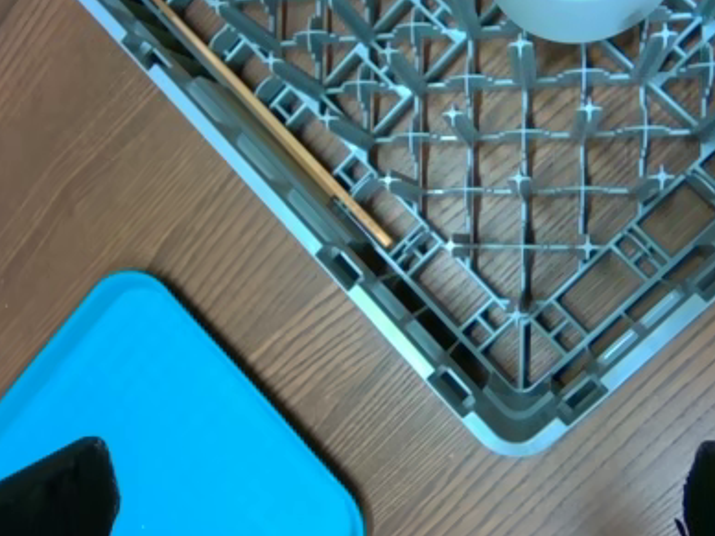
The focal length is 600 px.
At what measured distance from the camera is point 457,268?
16.26 inches

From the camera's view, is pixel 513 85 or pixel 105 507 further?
pixel 513 85

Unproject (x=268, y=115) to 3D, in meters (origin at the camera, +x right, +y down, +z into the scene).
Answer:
(-0.064, -0.112, 0.439)

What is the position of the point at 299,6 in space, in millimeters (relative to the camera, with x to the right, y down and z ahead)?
(-43, -196, 447)

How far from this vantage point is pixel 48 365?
0.53 m

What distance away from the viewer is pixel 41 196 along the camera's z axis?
1.755 ft

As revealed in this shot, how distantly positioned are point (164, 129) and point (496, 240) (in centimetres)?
28.3

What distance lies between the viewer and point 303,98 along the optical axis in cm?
43.6

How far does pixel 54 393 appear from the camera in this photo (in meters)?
0.54

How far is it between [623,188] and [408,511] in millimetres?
276

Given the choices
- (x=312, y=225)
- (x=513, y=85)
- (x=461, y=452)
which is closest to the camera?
(x=312, y=225)

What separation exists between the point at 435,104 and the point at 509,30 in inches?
2.71

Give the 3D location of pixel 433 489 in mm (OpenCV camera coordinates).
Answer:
(57, 161, 437)

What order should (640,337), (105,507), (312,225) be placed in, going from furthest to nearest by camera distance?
(312,225) → (640,337) → (105,507)

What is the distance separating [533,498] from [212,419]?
0.25 meters

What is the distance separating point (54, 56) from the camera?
52.5cm

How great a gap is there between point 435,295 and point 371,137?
12.1cm

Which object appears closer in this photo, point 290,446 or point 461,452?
point 461,452

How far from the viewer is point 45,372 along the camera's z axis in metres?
0.53

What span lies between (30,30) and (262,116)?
0.830ft

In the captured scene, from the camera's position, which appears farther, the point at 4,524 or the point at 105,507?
the point at 105,507

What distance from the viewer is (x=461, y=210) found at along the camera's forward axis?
41.2 centimetres

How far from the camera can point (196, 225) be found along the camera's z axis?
48.9cm
